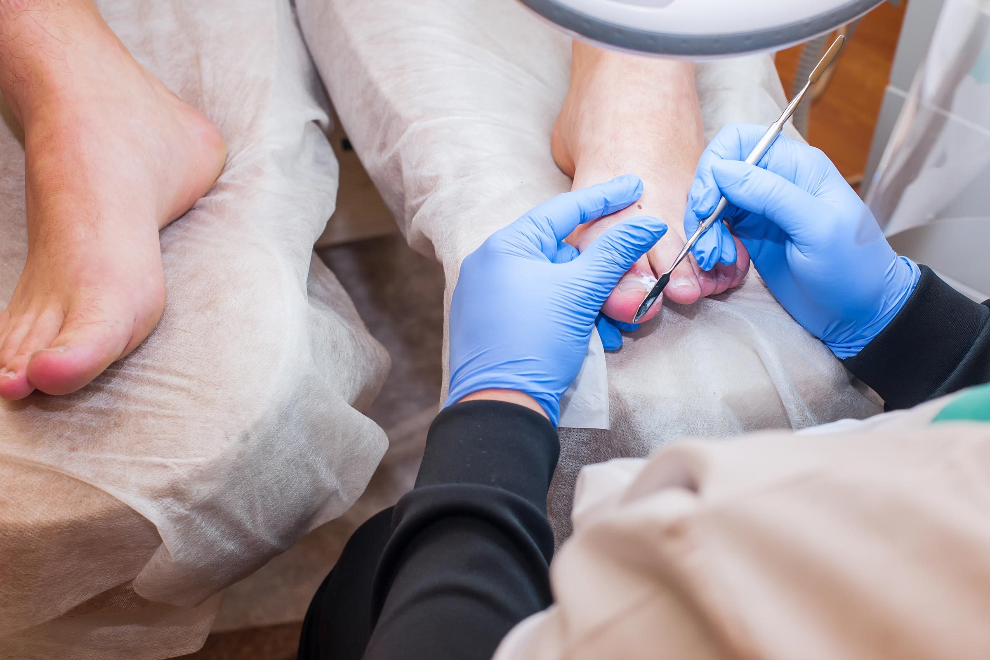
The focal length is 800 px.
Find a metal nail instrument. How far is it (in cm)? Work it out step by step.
Position in the image: (751, 161)
Opposite edges: (632, 321), (845, 36)
Size in the image = √((845 − 632)² + (321 − 36)²) = 356 px
True size ≈ 19.2 cm
Distance from the camera = focal length × true size / size in the image = 800 × 19.2 / 356 = 43.1 cm
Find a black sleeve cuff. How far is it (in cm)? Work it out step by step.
Position in the image: (492, 449)
Opposite edges: (427, 442), (558, 455)
Size in the image = √((558 − 427)² + (455 − 442)²) = 132 px
True size ≈ 6.4 cm
Distance from the camera = focal length × true size / size in the image = 800 × 6.4 / 132 = 38.8 cm
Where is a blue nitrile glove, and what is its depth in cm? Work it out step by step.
Position in the image: (542, 295)
Opposite edges: (451, 404), (635, 176)
Size in the image = √((635 − 451)² + (404 − 176)²) = 293 px
True size ≈ 16.0 cm
Distance from the camera = focal length × true size / size in the image = 800 × 16.0 / 293 = 43.7 cm
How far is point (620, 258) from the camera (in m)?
0.44
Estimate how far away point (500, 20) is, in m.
0.62
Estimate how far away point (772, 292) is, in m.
0.47
